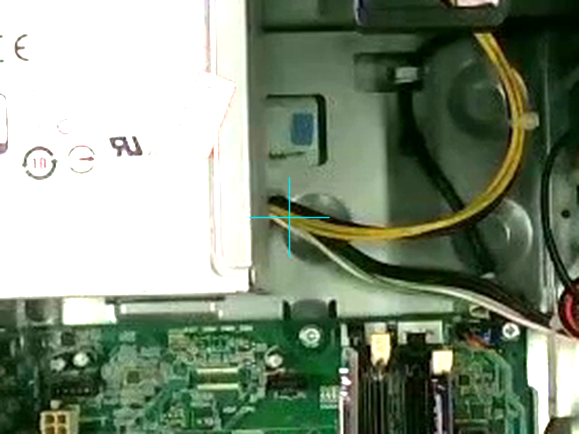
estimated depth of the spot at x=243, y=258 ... 162 mm
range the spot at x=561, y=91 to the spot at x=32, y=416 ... 227 mm
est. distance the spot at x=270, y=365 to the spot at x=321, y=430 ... 30 mm
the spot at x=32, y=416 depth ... 298 mm
